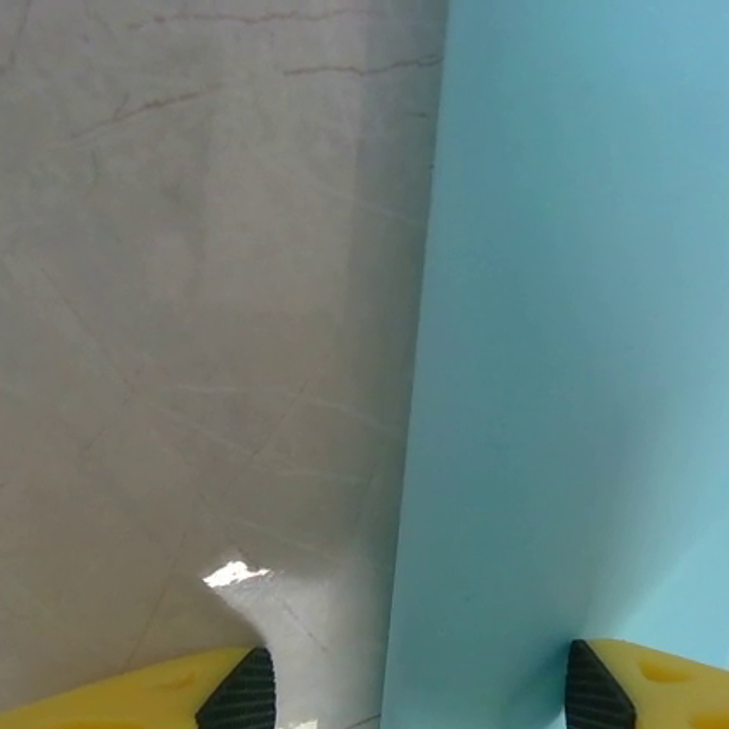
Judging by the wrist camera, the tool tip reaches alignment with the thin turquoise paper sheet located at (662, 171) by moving up.
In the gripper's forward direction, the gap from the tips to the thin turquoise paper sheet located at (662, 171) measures 26 mm.
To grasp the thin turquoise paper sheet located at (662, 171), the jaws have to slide right.
